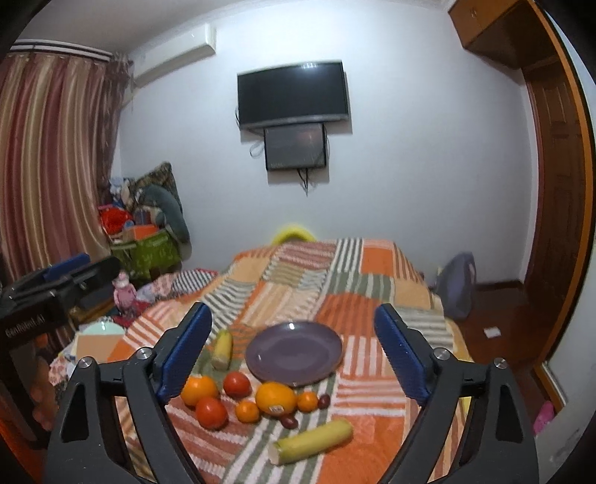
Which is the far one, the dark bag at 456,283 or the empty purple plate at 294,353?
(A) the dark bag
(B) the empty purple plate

(A)

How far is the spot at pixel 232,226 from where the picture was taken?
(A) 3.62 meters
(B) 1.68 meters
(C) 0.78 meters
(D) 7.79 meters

(B)

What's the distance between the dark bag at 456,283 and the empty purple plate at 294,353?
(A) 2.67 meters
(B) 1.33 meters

(B)

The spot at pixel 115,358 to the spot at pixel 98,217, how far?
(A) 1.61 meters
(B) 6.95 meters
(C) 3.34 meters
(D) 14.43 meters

(A)

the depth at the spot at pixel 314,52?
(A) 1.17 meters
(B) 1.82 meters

(A)

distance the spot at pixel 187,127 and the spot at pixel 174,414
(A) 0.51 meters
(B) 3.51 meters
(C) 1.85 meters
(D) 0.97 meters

(C)

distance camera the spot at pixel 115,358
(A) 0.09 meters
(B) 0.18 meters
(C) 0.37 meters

(C)

